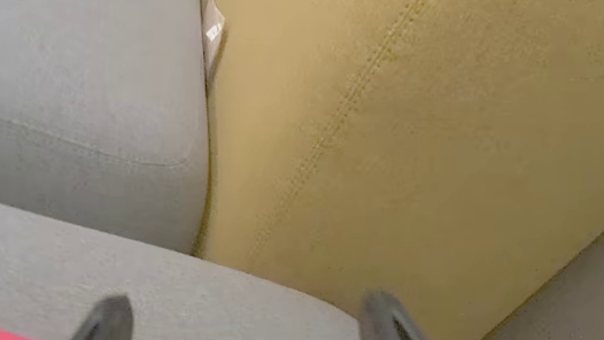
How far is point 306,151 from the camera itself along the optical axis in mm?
460

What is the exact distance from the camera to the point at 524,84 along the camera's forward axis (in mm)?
419

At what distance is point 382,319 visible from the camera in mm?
96

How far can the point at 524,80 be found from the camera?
41.8 centimetres

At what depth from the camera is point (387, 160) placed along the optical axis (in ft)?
1.463

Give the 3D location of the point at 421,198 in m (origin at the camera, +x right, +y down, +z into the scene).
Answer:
(0.093, 0.023, 0.459)

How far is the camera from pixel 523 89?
420 mm

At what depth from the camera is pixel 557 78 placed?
41.9 cm

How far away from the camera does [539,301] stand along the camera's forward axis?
0.579 m

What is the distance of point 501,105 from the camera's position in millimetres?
425
